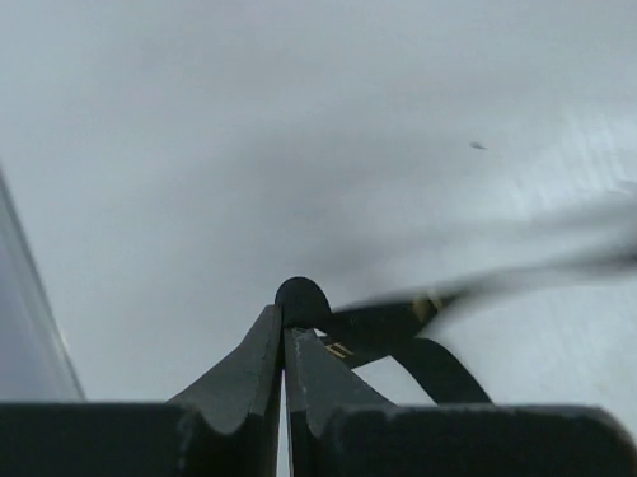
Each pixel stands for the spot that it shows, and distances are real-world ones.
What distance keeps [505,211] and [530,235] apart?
0.054ft

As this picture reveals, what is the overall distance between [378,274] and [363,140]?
7.1 cm

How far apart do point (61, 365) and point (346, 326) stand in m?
0.218

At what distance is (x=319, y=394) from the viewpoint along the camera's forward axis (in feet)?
0.260

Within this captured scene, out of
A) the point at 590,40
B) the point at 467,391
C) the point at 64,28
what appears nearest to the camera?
the point at 590,40

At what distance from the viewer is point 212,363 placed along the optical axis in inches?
12.07

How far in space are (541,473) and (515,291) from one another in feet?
0.774

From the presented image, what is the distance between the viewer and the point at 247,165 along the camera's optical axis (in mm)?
284

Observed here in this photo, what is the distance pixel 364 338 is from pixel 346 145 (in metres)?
0.104

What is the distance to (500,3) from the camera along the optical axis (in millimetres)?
239

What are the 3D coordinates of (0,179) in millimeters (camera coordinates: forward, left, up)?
(340, 226, 42)

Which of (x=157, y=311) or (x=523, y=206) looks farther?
(x=157, y=311)

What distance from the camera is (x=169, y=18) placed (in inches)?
11.29

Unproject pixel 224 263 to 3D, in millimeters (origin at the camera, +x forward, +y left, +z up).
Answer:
(296, 56, -15)

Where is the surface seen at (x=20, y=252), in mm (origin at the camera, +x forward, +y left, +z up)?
(344, 214, -10)

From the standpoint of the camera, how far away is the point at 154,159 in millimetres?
300

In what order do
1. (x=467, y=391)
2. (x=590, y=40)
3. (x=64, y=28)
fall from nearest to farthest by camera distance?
(x=590, y=40) < (x=467, y=391) < (x=64, y=28)

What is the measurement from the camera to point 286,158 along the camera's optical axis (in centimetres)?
27.7

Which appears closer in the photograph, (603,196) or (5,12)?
(603,196)

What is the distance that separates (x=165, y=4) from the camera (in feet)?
0.940

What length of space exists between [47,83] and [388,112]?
223 mm

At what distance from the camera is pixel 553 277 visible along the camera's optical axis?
24.6 cm

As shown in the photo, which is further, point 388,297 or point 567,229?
point 388,297
